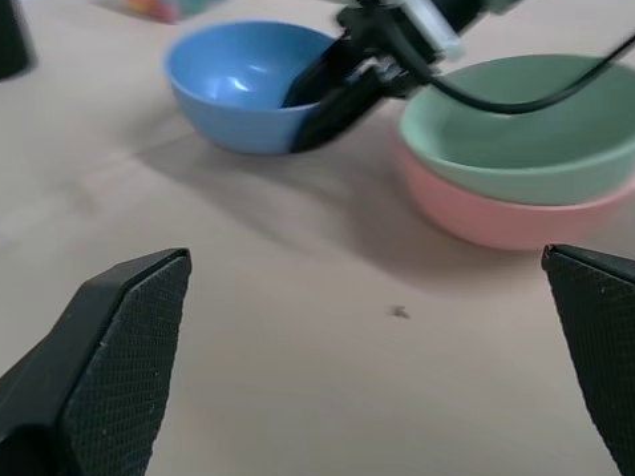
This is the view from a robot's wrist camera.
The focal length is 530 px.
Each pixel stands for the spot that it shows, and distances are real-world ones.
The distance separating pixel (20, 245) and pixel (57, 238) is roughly 22 mm.
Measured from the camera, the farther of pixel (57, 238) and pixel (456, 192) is pixel (57, 238).
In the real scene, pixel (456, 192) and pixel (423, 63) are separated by 75 mm, point to point.
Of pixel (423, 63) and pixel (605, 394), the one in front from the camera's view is pixel (605, 394).
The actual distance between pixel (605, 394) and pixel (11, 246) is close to 328 mm.
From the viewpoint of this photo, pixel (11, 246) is 315 mm away.
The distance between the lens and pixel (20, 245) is 316 mm.
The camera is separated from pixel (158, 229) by 320 mm.
